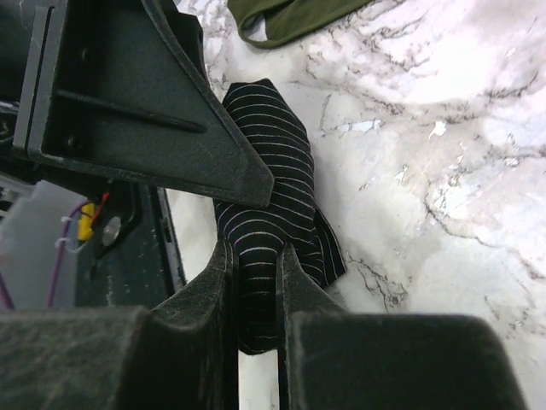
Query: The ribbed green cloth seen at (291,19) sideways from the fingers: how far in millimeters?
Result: right: 19mm
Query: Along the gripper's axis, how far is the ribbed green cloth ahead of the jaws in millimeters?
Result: about 204mm
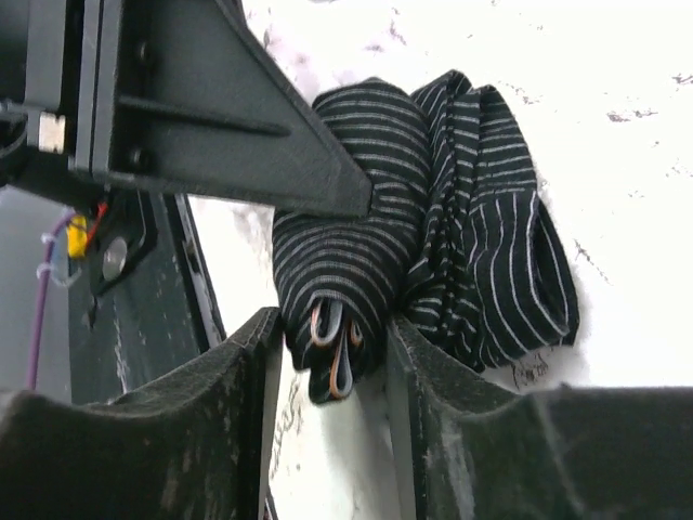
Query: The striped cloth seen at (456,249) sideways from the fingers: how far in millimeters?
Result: right: 41mm
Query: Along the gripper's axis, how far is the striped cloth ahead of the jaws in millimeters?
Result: about 11mm
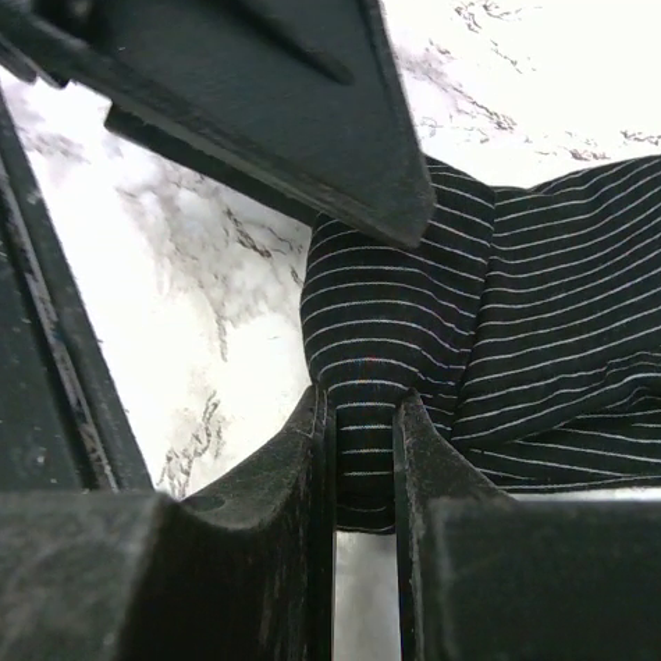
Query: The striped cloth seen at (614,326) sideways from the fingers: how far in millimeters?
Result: right: 71mm
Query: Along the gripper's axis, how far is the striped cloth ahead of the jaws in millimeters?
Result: about 21mm
